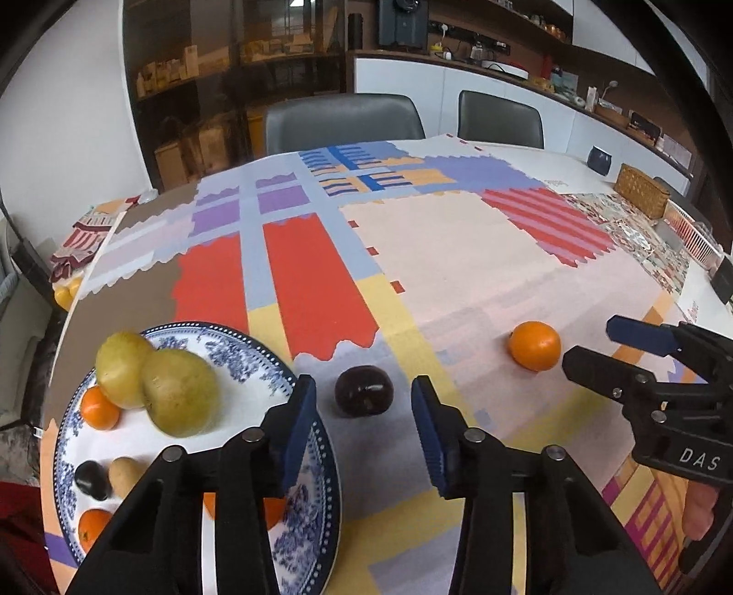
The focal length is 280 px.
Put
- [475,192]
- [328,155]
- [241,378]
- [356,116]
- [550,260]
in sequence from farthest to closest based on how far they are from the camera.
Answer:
1. [356,116]
2. [328,155]
3. [475,192]
4. [550,260]
5. [241,378]

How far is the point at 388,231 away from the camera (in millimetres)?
270

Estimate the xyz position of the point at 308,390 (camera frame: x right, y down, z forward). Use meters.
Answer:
(-0.022, 0.031, 0.106)

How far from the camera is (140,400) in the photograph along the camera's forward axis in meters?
0.124

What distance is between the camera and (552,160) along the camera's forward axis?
22.65 inches

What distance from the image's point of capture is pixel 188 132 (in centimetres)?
81.7

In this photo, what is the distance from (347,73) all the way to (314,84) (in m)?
0.199

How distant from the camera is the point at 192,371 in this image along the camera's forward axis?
120 mm

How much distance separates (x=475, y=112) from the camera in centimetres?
67.5

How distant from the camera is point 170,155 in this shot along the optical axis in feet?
2.670

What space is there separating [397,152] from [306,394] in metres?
0.489

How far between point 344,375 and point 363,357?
3.4cm

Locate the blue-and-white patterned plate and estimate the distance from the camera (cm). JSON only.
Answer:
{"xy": [256, 352], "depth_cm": 16.1}

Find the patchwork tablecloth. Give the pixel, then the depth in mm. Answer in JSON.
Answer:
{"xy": [458, 256], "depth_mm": 246}

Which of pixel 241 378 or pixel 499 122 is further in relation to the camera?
pixel 499 122

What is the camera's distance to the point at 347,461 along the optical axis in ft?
0.434

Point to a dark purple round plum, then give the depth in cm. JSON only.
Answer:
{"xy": [363, 390], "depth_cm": 13.6}

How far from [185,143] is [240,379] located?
1.201 metres

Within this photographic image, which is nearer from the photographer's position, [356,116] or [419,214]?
[419,214]

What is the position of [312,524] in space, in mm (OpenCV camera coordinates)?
(-23, 96, 99)
